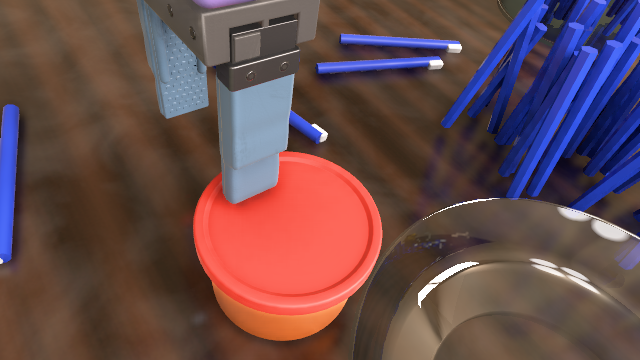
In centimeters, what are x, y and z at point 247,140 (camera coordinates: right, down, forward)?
(-3.1, -1.7, 18.5)

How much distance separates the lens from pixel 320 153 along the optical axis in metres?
0.334

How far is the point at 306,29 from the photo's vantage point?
6.51 inches

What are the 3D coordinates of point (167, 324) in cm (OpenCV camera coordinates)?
(-8.3, 7.9, 23.3)

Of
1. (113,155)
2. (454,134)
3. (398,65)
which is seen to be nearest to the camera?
(113,155)

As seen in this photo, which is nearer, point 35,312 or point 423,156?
point 35,312

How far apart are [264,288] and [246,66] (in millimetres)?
98

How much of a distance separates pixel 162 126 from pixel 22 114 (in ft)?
0.332

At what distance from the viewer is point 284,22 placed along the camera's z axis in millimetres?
157

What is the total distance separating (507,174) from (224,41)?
0.860 ft

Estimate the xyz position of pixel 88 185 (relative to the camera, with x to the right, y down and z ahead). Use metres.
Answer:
(-0.155, 0.004, 0.285)

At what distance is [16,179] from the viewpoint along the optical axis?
0.280m

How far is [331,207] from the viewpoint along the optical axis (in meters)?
0.229

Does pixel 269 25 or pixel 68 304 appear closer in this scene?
pixel 269 25

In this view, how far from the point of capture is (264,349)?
231mm

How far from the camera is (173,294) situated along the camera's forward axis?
244 mm

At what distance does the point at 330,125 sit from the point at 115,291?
0.662 ft

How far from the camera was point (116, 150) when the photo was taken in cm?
30.8

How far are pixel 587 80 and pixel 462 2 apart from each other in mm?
331

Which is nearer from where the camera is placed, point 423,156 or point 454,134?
point 423,156

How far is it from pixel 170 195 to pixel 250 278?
12.1 centimetres

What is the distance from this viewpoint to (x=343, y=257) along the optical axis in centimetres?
20.9

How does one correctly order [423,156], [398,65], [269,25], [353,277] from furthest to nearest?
[398,65] > [423,156] > [353,277] > [269,25]
